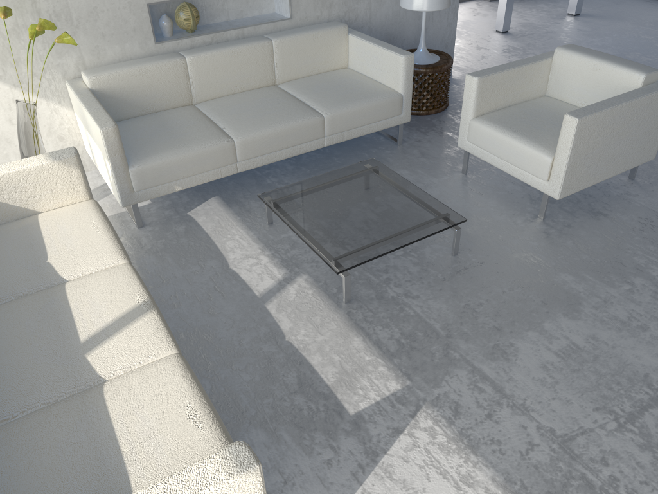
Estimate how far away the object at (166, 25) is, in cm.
351.3
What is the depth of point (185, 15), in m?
3.497
